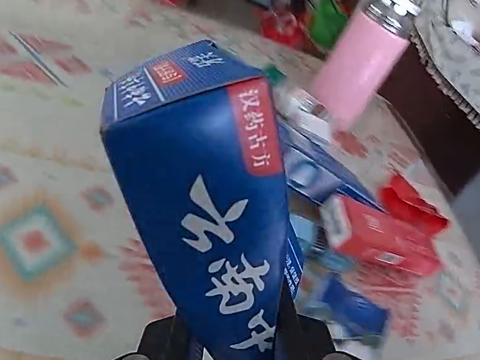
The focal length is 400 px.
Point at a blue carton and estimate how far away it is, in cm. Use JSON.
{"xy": [190, 123], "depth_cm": 7.1}
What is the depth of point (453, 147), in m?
1.531
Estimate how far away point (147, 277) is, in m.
0.237
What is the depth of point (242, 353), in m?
0.097
